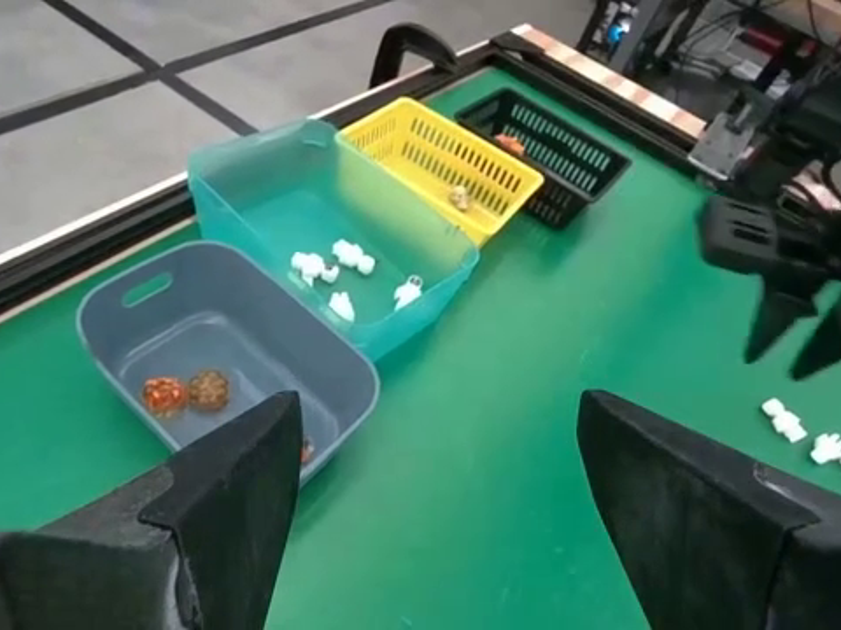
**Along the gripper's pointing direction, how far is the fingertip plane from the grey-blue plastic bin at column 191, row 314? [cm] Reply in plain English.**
Projected onto the approach axis, the distance from the fingertips to the grey-blue plastic bin at column 191, row 314 comes to 25.4 cm.

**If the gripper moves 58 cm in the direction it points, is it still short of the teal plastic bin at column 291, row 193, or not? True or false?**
False

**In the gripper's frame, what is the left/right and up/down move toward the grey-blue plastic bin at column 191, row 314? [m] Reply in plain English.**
The alignment correction needed for the grey-blue plastic bin at column 191, row 314 in the gripper frame is 0.140 m left and 0.067 m down.

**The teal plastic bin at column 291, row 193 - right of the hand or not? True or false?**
False

